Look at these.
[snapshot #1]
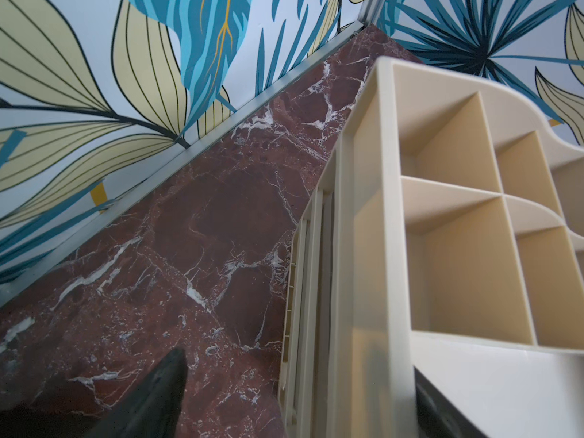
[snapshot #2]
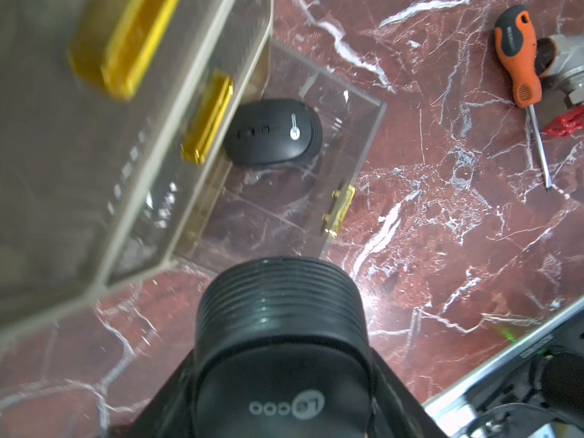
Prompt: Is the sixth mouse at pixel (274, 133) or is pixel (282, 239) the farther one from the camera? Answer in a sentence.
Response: Pixel (282, 239) is the farther one.

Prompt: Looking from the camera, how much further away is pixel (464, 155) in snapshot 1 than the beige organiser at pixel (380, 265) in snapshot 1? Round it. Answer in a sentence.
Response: My estimate is 0.05 m.

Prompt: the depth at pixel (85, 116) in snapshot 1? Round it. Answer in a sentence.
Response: Its depth is about 0.27 m.

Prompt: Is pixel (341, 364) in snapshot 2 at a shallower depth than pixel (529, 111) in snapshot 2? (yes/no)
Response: yes

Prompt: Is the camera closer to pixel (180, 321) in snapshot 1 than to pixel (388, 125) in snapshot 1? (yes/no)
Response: no

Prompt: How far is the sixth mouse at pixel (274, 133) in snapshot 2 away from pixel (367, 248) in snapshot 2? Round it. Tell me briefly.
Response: 0.16 m or so.

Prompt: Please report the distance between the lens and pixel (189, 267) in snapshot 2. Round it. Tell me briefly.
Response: Approximately 0.26 m.

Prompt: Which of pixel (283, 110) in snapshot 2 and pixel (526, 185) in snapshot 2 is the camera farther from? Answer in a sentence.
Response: The farther one is pixel (526, 185) in snapshot 2.

